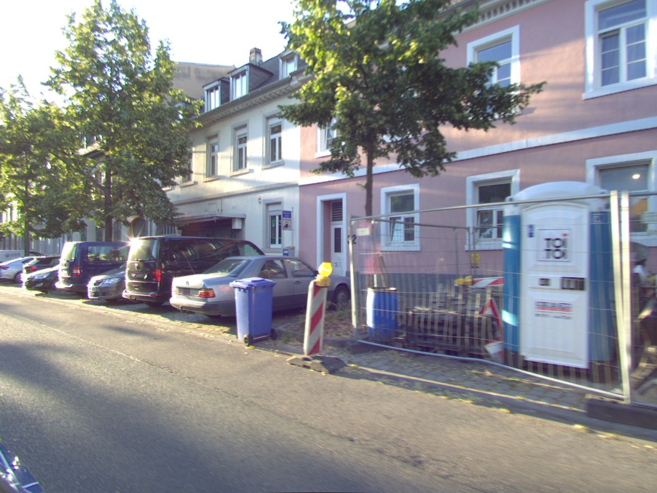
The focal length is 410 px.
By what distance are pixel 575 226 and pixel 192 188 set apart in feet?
65.2

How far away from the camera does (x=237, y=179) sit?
19.1 metres

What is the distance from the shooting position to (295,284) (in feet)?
30.7

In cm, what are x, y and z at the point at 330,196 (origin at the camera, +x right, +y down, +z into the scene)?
(7, -180, 1538)

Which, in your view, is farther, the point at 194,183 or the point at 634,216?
the point at 194,183

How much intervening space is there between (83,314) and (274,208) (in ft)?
29.3

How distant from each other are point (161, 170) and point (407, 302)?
1380 centimetres

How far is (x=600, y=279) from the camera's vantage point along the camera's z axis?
474cm

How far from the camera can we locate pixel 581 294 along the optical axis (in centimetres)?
485

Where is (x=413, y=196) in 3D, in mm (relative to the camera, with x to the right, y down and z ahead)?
(2769, -1584, 13402)

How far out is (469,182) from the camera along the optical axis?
11.9 m

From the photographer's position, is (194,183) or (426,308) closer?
(426,308)

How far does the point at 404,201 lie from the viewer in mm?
13985

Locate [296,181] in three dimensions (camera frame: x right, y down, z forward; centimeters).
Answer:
(-130, -253, 1648)

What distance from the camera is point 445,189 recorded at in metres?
12.4

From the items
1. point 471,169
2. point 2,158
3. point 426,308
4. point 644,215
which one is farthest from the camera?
point 2,158

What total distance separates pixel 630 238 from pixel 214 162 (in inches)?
772

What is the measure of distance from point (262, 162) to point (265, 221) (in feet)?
8.29

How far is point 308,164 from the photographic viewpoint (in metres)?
16.1

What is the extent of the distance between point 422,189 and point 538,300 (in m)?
8.18

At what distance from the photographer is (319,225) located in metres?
15.7

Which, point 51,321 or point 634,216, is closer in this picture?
point 634,216

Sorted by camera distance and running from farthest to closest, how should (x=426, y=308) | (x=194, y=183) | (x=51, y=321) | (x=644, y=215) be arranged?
(x=194, y=183), (x=51, y=321), (x=426, y=308), (x=644, y=215)
